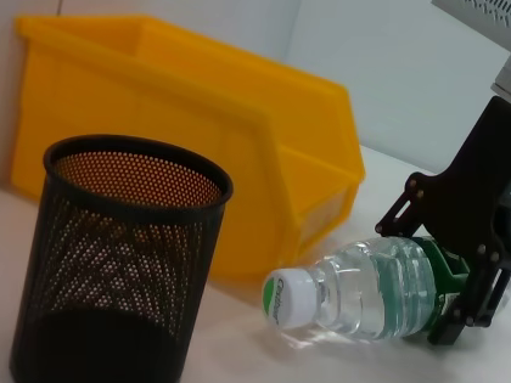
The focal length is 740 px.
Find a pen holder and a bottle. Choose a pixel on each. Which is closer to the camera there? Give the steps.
Pen holder: at (110, 275), depth ≈ 31.3 cm
Bottle: at (359, 291), depth ≈ 42.3 cm
Comparison: 31.3 < 42.3
Closer: pen holder
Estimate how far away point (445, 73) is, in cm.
84.0
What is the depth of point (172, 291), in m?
0.327
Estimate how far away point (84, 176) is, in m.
0.356
